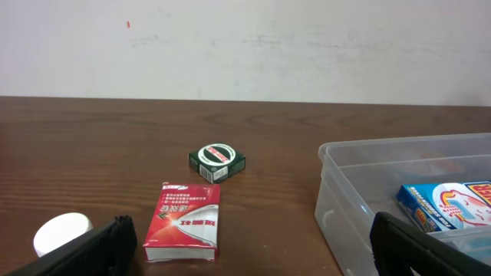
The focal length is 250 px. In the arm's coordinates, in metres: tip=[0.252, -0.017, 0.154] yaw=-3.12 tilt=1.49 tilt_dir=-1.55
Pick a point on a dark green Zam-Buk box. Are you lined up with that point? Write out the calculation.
Dark green Zam-Buk box: at (217, 161)
Spot straight below the gripper: below the picture
Gap right in the picture ≈ -0.035 m
Gap up in the picture ≈ 0.229 m
Picture right, in the arm's axes = (cos(yaw), sin(yaw)) = (cos(-3.12), sin(-3.12)) = (-1.000, -0.022)
Picture up, in the arm's axes = (-sin(yaw), cos(yaw)) = (0.022, -1.000)
Move = gap right * picture right + gap up * picture up = -0.035 * (-1.000, -0.022) + 0.229 * (0.022, -1.000) = (0.040, -0.228) m
New position = tip + move = (0.252, -0.017) + (0.040, -0.228) = (0.292, -0.245) m
Distance to move = sqrt(0.040^2 + (-0.228)^2) = 0.231 m
Lined up (within 0.02 m)? 0.231 >= 0.02, so no
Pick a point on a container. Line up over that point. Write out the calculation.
Container: at (369, 165)
Spot straight below the gripper: below the picture
Gap right in the picture ≈ 0.159 m
Gap up in the picture ≈ 0.185 m
Picture right, in the arm's axes = (cos(yaw), sin(yaw)) = (cos(-3.12), sin(-3.12)) = (-1.000, -0.022)
Picture up, in the arm's axes = (-sin(yaw), cos(yaw)) = (0.022, -1.000)
Move = gap right * picture right + gap up * picture up = 0.159 * (-1.000, -0.022) + 0.185 * (0.022, -1.000) = (-0.155, -0.188) m
New position = tip + move = (0.252, -0.017) + (-0.155, -0.188) = (0.097, -0.205) m
Distance to move = sqrt((-0.155)^2 + (-0.188)^2) = 0.244 m
Lined up already (within 0.02 m)? 0.244 >= 0.02, so no
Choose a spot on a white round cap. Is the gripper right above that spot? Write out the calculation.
White round cap: at (70, 225)
Spot straight below the gripper: below the picture
Gap right in the picture ≈ -0.113 m
Gap up in the picture ≈ 0.046 m
Picture right, in the arm's axes = (cos(yaw), sin(yaw)) = (cos(-3.12), sin(-3.12)) = (-1.000, -0.022)
Picture up, in the arm's axes = (-sin(yaw), cos(yaw)) = (0.022, -1.000)
Move = gap right * picture right + gap up * picture up = -0.113 * (-1.000, -0.022) + 0.046 * (0.022, -1.000) = (0.114, -0.044) m
New position = tip + move = (0.252, -0.017) + (0.114, -0.044) = (0.366, -0.061) m
Distance to move = sqrt(0.114^2 + (-0.044)^2) = 0.122 m
Lined up (within 0.02 m)? 0.122 >= 0.02, so no
